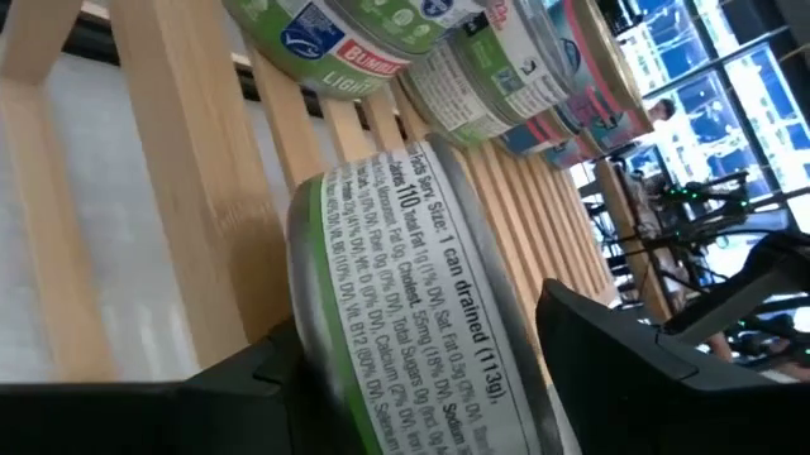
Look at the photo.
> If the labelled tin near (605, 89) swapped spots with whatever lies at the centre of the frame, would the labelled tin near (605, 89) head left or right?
Left.
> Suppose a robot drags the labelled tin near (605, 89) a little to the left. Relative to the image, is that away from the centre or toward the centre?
Toward the centre.
